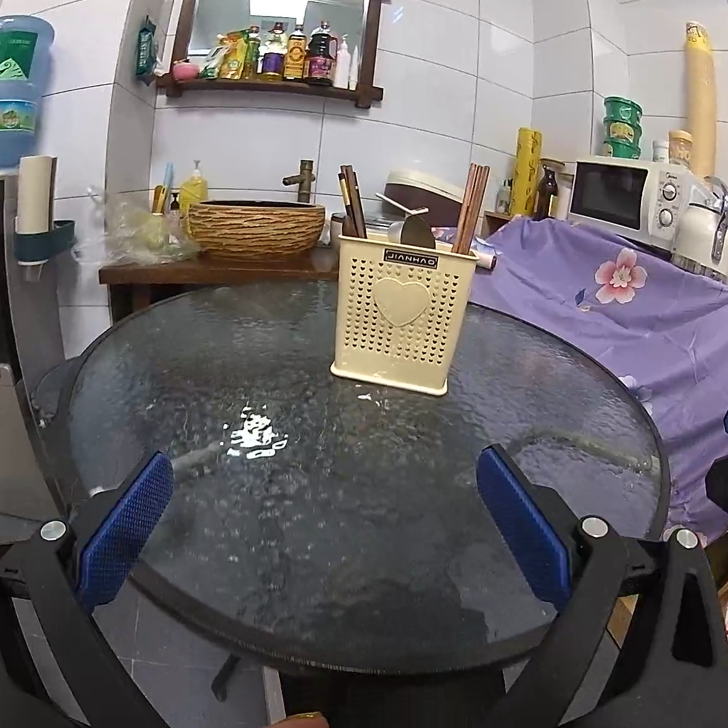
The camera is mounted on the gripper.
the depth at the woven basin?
around 34.3 inches
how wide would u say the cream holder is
around 5.2 inches
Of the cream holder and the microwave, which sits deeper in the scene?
the microwave
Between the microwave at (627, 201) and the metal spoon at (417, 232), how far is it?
around 36.5 inches
